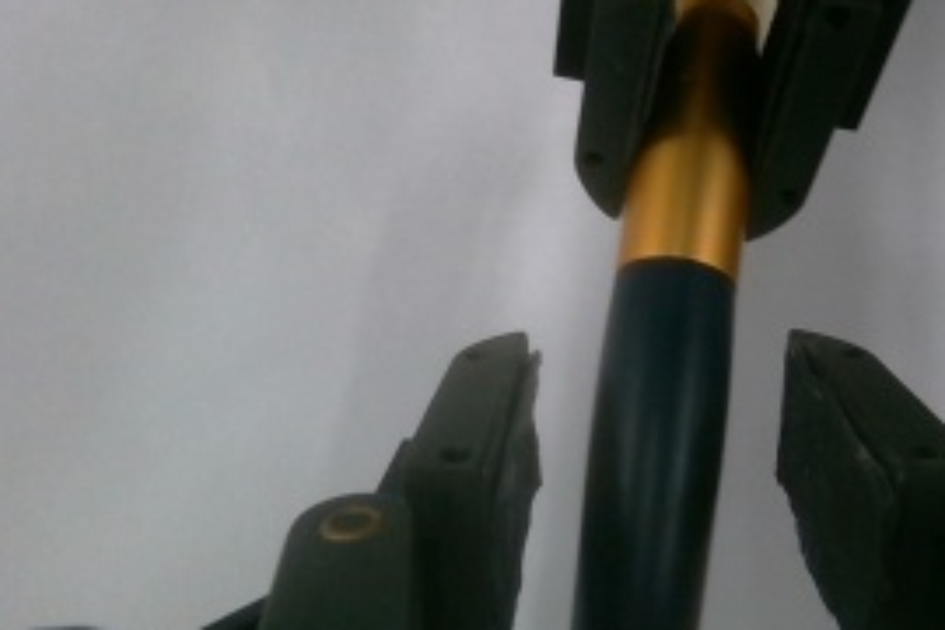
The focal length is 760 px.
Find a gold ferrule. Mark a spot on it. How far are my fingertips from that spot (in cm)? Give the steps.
Where the fingertips would meet: pixel (650, 397), depth: about 11.4 cm
Gold ferrule: pixel (684, 218), depth: about 10.1 cm
Ahead = object depth - fingertip depth = 10.1 - 11.4 = -1.3 cm
Right of the fingertips: about 0.4 cm
Down from the fingertips: about -2.4 cm
Straight-line distance = sqrt(ahead^2 + right^2 + down^2) = sqrt((-1.3)^2 + 0.4^2 + (-2.4)^2) = 2.8 cm
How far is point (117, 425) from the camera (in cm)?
15.3
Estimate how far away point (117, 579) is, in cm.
14.4
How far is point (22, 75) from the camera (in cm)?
17.3
